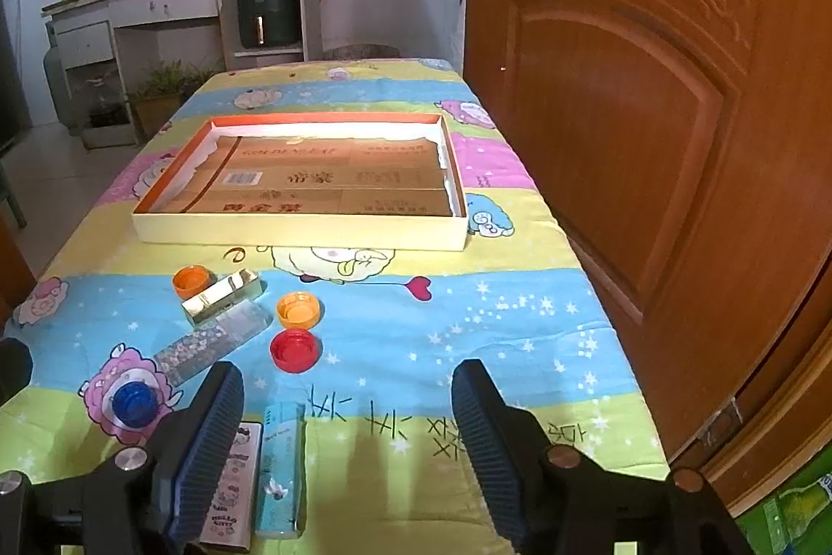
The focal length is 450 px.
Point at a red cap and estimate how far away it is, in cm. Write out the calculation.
Location: (296, 351)
Edge pixels: (273, 361), (316, 339)
Apparent size = √((316 - 273)² + (361 - 339)²) = 48 px
True size ≈ 3.2 cm
Depth = focal length × true size / apparent size = 450 × 3.2 / 48 = 30.0 cm
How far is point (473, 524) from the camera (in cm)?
19.8
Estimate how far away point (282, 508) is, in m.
0.201
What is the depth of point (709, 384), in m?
0.448
